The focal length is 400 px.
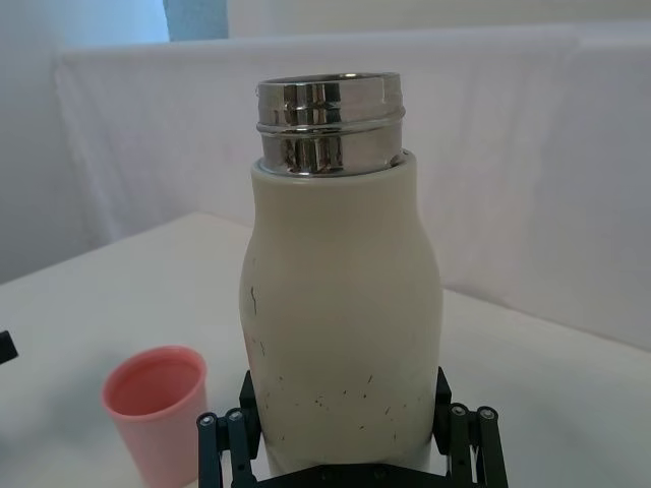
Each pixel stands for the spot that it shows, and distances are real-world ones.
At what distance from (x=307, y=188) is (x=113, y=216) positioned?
98.9cm

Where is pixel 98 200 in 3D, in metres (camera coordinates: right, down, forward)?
(-0.544, -0.117, 0.937)

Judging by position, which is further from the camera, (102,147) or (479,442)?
(102,147)

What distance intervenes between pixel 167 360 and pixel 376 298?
243 millimetres

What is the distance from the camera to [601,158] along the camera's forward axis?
36.0 centimetres

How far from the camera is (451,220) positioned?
18.72 inches

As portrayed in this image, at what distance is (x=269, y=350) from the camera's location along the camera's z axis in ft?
0.40

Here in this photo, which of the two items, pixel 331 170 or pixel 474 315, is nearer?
pixel 331 170

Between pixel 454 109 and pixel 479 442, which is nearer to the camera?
pixel 479 442

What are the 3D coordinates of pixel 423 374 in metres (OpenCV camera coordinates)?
(0.031, 0.040, 0.129)

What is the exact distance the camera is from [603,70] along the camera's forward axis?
336 mm

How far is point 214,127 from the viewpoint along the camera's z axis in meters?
0.64

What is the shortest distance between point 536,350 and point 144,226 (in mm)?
799

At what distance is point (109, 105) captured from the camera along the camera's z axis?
30.56 inches

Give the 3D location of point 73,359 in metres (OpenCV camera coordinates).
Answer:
(-0.269, 0.115, 0.418)

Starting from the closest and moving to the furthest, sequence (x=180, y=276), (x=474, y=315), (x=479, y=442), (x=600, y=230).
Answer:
(x=479, y=442)
(x=600, y=230)
(x=474, y=315)
(x=180, y=276)

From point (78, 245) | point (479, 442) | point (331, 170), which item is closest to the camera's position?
point (331, 170)

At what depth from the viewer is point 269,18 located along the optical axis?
54.9cm

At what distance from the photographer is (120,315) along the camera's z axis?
19.23 inches

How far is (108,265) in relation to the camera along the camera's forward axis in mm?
609

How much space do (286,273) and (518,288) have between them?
42.2 cm

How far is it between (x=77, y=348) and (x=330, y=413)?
419 mm

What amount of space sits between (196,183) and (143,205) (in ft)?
0.69
